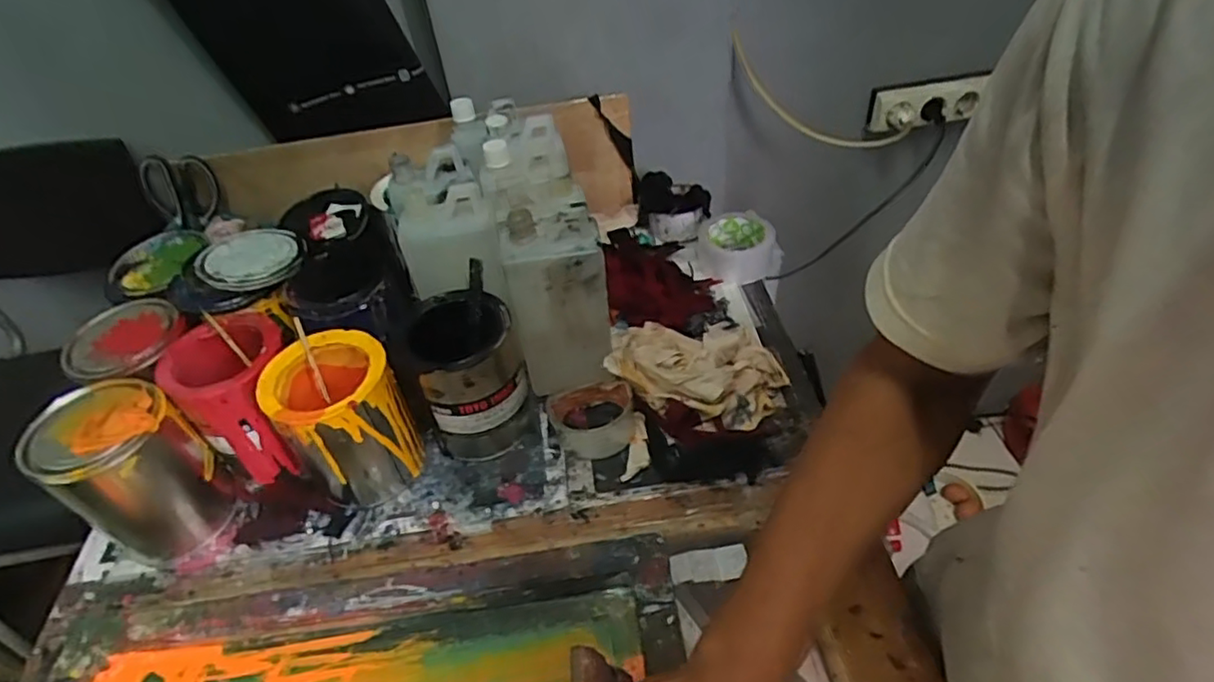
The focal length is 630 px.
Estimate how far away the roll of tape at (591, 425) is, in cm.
66.3
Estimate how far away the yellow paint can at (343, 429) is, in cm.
62.4
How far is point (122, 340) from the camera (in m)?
0.621
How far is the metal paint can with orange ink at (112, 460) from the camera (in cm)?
59.4
